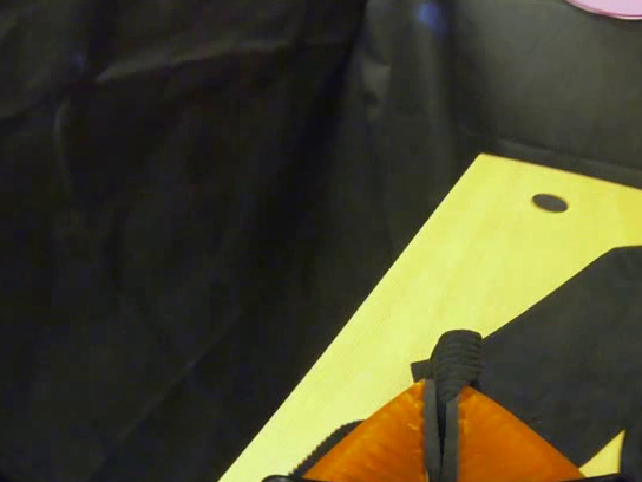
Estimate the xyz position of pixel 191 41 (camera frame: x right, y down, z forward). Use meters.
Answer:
(-0.158, -0.227, 0.331)

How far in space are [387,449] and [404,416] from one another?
2.1 cm

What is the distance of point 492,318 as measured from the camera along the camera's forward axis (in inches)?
11.26

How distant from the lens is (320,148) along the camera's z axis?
647 mm

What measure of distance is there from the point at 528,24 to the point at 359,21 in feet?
1.12

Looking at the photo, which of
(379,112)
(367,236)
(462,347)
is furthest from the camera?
(367,236)

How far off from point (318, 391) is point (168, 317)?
234mm

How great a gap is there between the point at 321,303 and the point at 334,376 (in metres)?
0.51

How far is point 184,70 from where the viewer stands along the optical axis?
0.34 m

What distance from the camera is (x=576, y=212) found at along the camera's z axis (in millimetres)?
410

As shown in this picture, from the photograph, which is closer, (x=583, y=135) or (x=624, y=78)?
(x=624, y=78)

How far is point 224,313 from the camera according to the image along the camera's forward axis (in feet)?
1.63

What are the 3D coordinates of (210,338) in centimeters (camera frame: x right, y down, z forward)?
(-15.6, 14.4, 47.5)

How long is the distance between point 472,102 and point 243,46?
0.54 meters

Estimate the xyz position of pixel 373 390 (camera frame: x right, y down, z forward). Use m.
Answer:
(0.031, 0.121, 0.247)

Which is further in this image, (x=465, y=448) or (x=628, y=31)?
(x=628, y=31)

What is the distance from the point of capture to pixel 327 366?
0.27 meters

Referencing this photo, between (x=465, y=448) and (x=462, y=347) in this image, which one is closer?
(x=465, y=448)

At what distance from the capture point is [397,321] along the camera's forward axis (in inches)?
11.89

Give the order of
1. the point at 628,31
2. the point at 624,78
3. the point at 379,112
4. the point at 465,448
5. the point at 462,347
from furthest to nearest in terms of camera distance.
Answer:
1. the point at 379,112
2. the point at 624,78
3. the point at 628,31
4. the point at 462,347
5. the point at 465,448

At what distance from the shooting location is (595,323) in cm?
24.9

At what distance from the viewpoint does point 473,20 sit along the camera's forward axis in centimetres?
60.8

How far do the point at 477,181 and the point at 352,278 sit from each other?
426 millimetres
